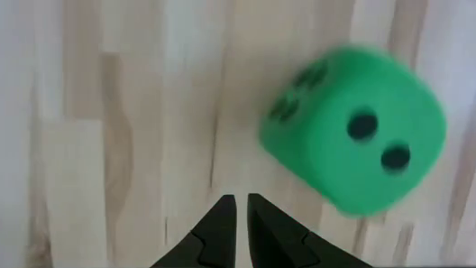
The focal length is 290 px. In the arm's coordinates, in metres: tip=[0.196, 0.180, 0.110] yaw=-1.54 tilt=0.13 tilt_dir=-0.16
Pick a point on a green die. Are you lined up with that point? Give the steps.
Green die: pixel (353, 125)
Spot straight below the gripper: (230, 148)
Gap right in the image ≈ 0.057 m
Gap up in the image ≈ 0.026 m
Image right, in the arm's axes = (cos(yaw), sin(yaw)) = (cos(-1.54), sin(-1.54)) = (0.031, -1.000)
Image up, in the arm's axes = (-sin(yaw), cos(yaw)) = (1.000, 0.031)
Move = gap right · image right + gap up · image up = 0.057 · (0.031, -1.000) + 0.026 · (1.000, 0.031) = (0.028, -0.056) m
Goal = tip + move = (0.196, 0.180) + (0.028, -0.056) = (0.224, 0.124) m
Length of the move = √(0.028² + (-0.056)²) = 0.063 m
Lined up (within 0.02 m)? 0.063 ≥ 0.02, so no
